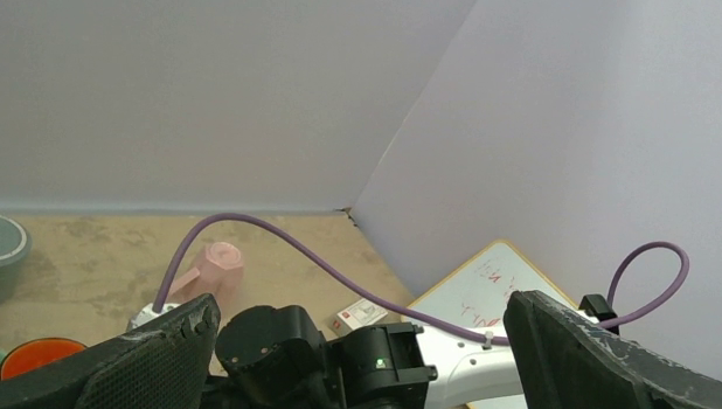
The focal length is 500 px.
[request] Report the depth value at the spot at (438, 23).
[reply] about 106.4 cm
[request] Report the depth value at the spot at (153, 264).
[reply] about 83.5 cm
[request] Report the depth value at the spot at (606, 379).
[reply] about 8.5 cm
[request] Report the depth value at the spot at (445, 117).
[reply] about 114.6 cm
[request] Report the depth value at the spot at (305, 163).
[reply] about 111.6 cm
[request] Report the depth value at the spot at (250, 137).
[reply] about 97.9 cm
